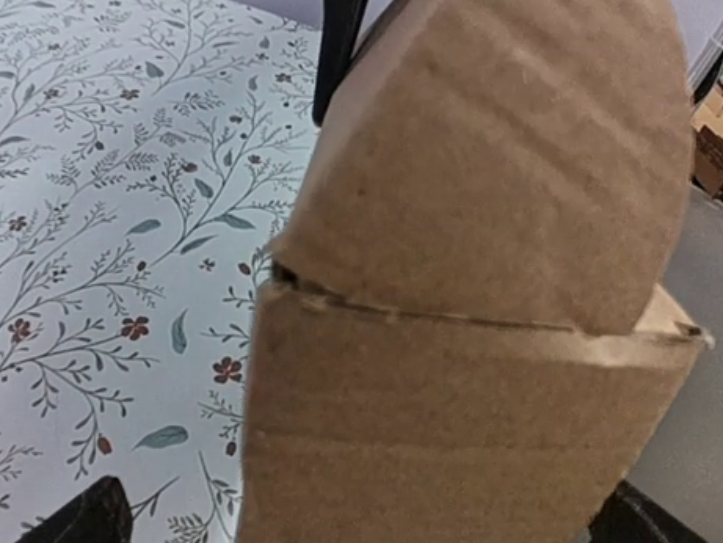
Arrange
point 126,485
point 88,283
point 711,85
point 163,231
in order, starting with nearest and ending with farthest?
point 126,485 < point 88,283 < point 163,231 < point 711,85

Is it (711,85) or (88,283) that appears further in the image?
(711,85)

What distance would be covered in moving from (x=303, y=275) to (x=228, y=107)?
462 millimetres

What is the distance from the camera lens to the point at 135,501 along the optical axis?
0.797ft

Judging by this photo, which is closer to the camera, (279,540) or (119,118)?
(279,540)

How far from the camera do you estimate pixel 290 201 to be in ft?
1.358

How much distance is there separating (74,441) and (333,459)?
25.6cm

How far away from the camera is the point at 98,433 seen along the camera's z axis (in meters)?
0.258

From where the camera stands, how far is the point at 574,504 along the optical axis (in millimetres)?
65

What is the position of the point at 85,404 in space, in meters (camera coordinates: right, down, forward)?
(-0.153, 0.076, 0.266)

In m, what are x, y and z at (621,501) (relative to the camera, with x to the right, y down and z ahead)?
(0.048, 0.043, 0.085)

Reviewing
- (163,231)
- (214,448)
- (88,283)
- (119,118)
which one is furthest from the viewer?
(119,118)

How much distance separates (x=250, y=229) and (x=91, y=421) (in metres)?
0.180

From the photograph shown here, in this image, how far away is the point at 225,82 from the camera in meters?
0.494

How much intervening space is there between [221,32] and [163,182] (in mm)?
270

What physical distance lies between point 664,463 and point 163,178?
0.448 metres

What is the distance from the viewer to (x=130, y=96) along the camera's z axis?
0.441 metres

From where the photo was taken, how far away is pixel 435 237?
48mm

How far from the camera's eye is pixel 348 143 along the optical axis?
46mm

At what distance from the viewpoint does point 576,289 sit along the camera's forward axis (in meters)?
0.051

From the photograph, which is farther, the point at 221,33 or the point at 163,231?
the point at 221,33

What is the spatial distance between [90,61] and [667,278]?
63.8cm

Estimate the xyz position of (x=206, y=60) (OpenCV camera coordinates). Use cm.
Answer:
(-16.3, -21.9, 51.2)
